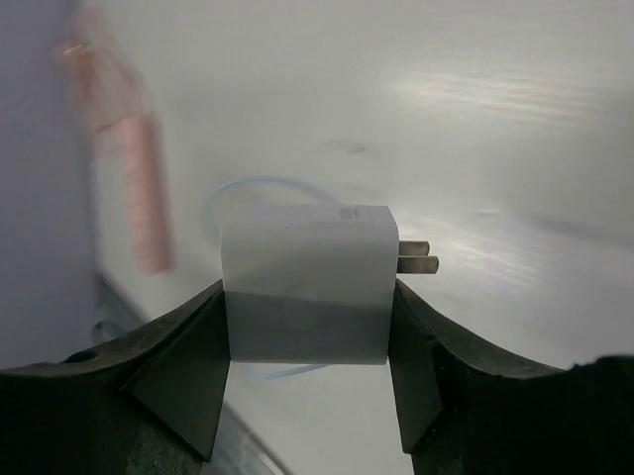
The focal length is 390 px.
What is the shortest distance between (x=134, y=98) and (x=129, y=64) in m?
0.040

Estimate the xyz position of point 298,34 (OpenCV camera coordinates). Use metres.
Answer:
(-0.019, -0.149, 0.285)

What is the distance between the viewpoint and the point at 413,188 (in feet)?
0.807

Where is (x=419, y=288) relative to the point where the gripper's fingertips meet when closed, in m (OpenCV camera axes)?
(0.068, 0.017, 0.108)

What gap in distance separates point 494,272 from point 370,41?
0.531 ft

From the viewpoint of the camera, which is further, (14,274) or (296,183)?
(14,274)

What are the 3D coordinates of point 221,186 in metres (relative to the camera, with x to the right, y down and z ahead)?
(-0.104, -0.049, 0.392)

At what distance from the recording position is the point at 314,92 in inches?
11.24

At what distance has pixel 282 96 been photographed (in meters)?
0.308

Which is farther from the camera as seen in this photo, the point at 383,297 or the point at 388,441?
the point at 388,441

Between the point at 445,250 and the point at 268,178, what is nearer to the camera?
the point at 445,250

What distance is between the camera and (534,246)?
204 mm

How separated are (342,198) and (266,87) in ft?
0.382

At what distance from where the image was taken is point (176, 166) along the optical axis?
44.5 centimetres

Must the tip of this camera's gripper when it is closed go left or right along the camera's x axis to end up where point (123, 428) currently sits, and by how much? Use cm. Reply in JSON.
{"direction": "left", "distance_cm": 2.8}

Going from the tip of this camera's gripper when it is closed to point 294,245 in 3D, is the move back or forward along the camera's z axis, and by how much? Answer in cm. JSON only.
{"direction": "back", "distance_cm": 3.1}

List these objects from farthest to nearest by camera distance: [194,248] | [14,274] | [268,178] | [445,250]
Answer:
[14,274], [194,248], [268,178], [445,250]

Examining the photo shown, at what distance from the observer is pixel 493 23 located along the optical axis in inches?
7.74

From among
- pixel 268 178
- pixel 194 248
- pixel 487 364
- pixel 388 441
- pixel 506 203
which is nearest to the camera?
pixel 487 364

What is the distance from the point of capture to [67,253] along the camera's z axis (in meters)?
0.721

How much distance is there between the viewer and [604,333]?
0.190 meters

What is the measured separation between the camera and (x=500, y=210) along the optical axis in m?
0.212

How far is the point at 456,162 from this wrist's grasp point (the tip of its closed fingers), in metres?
0.126

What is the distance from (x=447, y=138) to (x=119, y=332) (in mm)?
695

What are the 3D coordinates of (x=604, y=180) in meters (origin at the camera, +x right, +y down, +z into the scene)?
(0.130, -0.025, 0.178)

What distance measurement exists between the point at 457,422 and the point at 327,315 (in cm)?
6.6

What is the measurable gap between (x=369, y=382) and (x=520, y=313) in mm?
137
